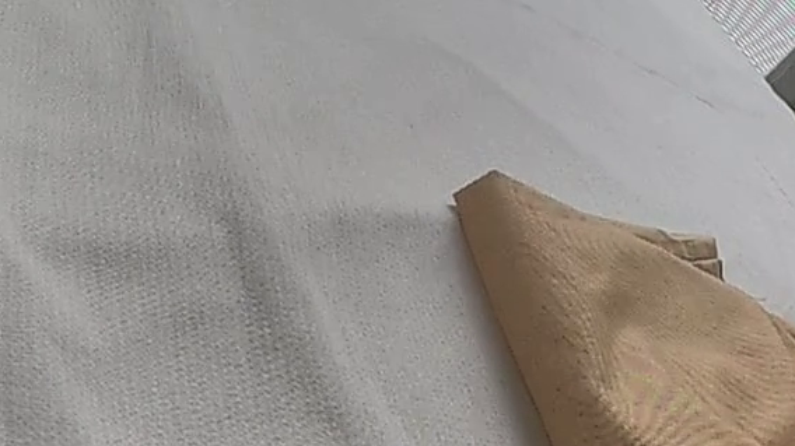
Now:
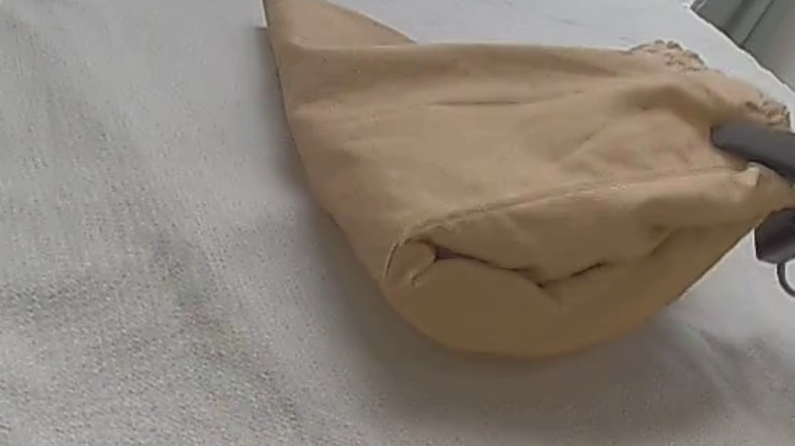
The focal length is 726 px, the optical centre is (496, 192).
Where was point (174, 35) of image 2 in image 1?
[276, 10]
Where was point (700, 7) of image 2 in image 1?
[775, 83]
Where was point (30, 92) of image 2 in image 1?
[128, 38]
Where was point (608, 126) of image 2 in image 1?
moved
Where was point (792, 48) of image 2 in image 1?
out of view
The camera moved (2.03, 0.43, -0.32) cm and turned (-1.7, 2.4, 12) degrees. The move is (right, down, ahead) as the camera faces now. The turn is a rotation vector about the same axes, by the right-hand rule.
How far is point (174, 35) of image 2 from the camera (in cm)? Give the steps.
Same point in image 1: (276, 10)
Lens distortion: too large to triangulate
Estimated depth ≈ 33.9 cm
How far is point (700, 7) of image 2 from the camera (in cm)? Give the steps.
Same point in image 1: (775, 83)
Lens distortion: too large to triangulate
Estimated depth ≈ 200.5 cm
